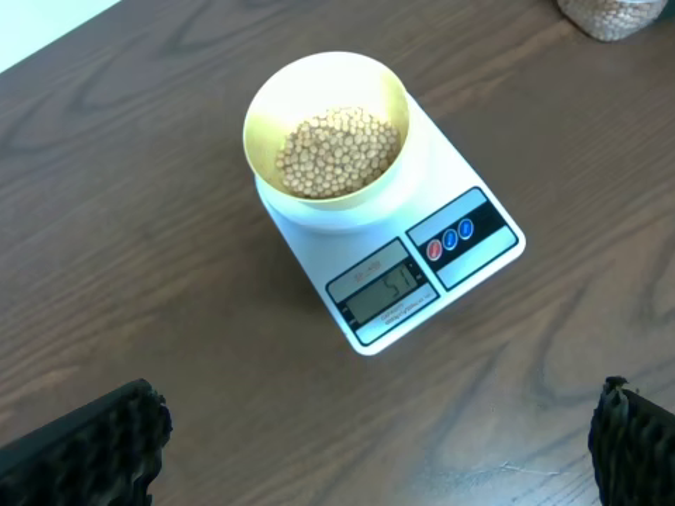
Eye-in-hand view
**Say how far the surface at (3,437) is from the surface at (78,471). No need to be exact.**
15 inches

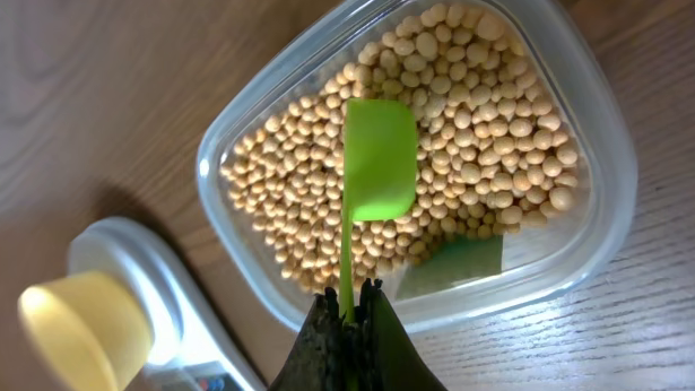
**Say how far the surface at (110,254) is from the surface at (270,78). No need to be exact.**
10 inches

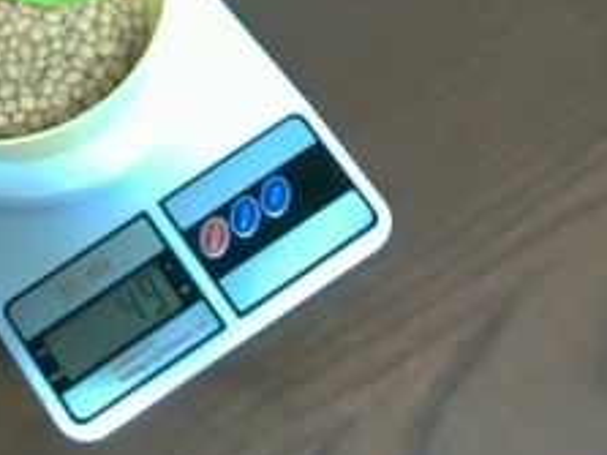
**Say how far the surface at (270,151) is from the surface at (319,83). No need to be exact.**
2 inches

